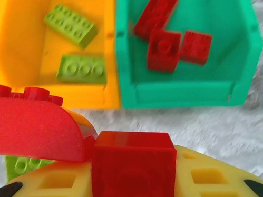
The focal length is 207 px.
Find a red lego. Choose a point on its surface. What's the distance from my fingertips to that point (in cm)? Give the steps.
Where the fingertips would meet: pixel (132, 158), depth ~ 9.3 cm
Red lego: pixel (132, 165), depth ~ 6.4 cm
Forward = object depth - fingertip depth = 6.4 - 9.3 = -2.9 cm
Right of the fingertips ~ 0.0 cm
Down from the fingertips ~ -0.9 cm
Distance = sqrt(forward**2 + right**2 + down**2) = sqrt((-2.9)**2 + 0.0**2 + (-0.9)**2) = 3.0 cm
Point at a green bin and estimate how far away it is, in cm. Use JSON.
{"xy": [187, 92], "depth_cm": 19.7}
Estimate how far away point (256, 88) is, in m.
0.233
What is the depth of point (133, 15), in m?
0.273
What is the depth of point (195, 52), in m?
0.228
